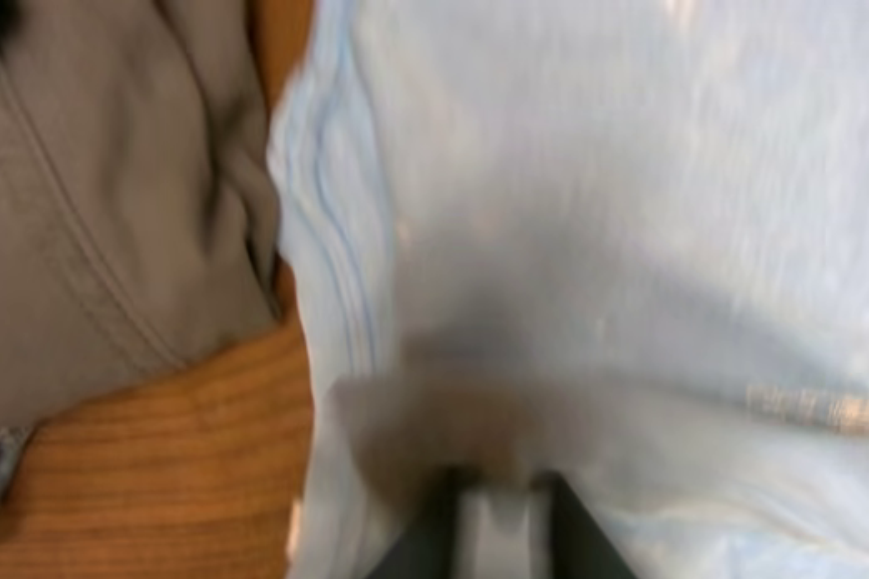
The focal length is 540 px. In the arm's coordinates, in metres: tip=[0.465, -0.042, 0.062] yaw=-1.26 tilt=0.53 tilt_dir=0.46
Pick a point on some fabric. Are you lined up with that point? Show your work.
Fabric: at (127, 198)
Spot straight below the gripper: (523, 429)
Offset right in the image: about -0.090 m
Offset up in the image: about 0.058 m
Image right, in the arm's axes = (cos(yaw), sin(yaw)) = (cos(-1.26), sin(-1.26)) = (0.306, -0.952)
Image up, in the arm's axes = (-sin(yaw), cos(yaw)) = (0.952, 0.306)
Move = offset right * image right + offset up * image up = -0.090 * (0.306, -0.952) + 0.058 * (0.952, 0.306) = (0.028, 0.103) m
Target = tip + move = (0.465, -0.042) + (0.028, 0.103) = (0.493, 0.061) m
Distance to move = sqrt(0.028^2 + 0.103^2) = 0.107 m
Lined up (within 0.02 m)? 0.107 >= 0.02, so no
